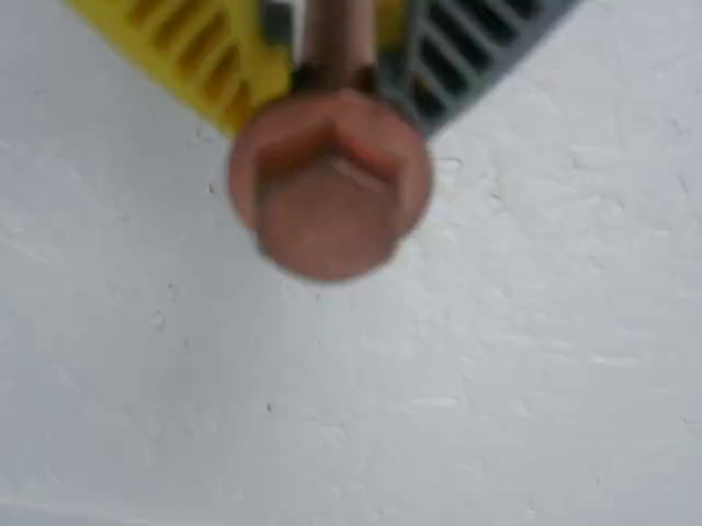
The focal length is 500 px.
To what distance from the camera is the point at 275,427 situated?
233 mm

